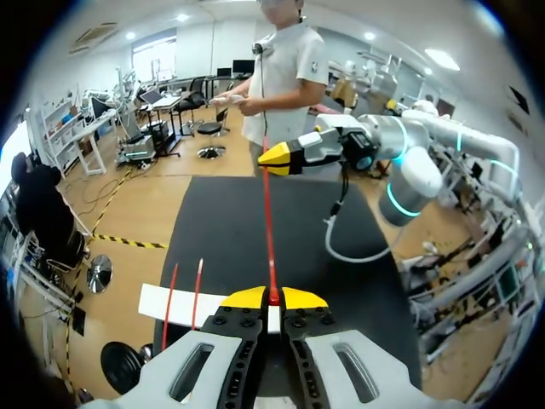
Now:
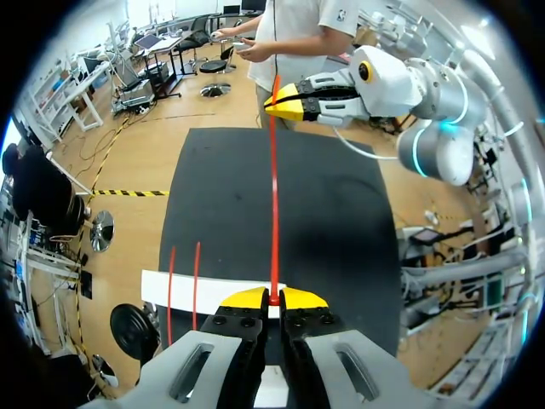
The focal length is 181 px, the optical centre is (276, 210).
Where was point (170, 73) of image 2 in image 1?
[170, 133]
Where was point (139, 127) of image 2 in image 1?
[140, 181]
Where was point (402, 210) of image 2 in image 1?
[400, 248]
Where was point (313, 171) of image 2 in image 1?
[305, 209]
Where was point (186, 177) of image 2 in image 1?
[189, 216]
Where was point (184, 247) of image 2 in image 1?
[185, 276]
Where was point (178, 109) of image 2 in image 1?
[177, 168]
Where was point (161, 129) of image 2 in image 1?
[161, 186]
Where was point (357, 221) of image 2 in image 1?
[351, 248]
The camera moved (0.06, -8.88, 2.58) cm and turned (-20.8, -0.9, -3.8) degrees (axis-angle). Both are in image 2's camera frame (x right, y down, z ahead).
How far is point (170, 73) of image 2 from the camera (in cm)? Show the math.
Match in image 1: (170, 133)
Lens distortion: too large to triangulate
Depth by eye ≈ 171.2 cm
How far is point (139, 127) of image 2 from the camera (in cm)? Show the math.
Match in image 1: (140, 181)
Lens distortion: too large to triangulate
Depth by eye ≈ 142.6 cm
